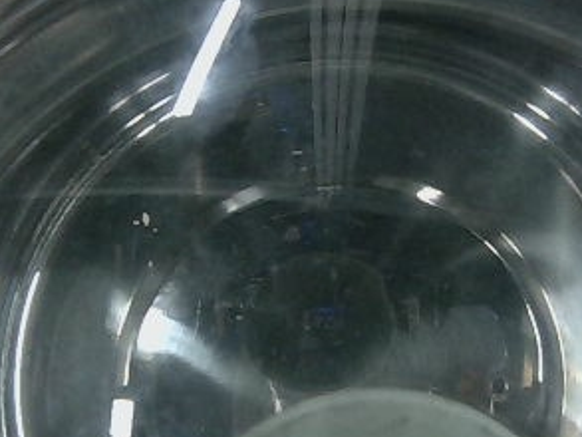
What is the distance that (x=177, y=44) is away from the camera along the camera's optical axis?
19.3cm

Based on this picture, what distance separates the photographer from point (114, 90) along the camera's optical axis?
19.6 cm

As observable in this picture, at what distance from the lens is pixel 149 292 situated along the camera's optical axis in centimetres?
27.0

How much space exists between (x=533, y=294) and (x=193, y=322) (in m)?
0.102

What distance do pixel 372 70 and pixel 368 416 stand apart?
0.113 m

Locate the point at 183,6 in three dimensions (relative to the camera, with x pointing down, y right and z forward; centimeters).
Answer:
(-4.2, -2.1, 18.6)

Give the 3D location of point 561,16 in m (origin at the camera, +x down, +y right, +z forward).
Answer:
(-0.040, 0.054, 0.187)

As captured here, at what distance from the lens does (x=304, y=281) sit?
0.914ft

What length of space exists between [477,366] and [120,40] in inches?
6.15

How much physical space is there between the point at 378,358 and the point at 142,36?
0.136m

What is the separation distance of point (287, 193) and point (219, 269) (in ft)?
0.099

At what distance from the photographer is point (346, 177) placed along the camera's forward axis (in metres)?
0.269

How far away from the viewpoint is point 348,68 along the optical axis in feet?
0.770

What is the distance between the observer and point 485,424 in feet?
0.491

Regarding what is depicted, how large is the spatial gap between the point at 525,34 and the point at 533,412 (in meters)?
0.134

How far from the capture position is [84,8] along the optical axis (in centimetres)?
17.9

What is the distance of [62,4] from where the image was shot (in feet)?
0.577

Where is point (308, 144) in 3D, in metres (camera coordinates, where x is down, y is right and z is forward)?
(-0.021, 0.005, 0.259)
